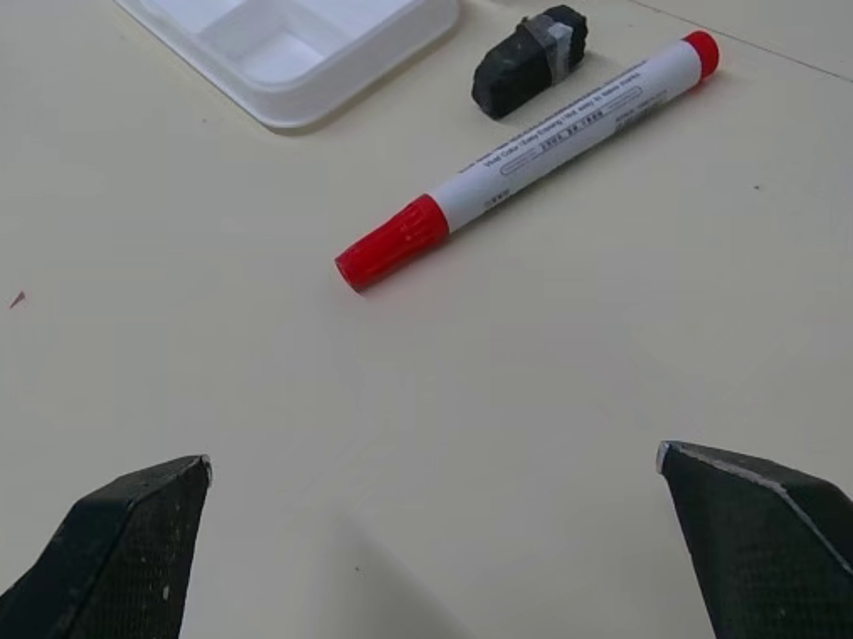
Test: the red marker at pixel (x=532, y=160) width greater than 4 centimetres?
No.

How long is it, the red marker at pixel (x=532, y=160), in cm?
14 centimetres.

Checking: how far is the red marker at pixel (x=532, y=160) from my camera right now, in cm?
19 centimetres.

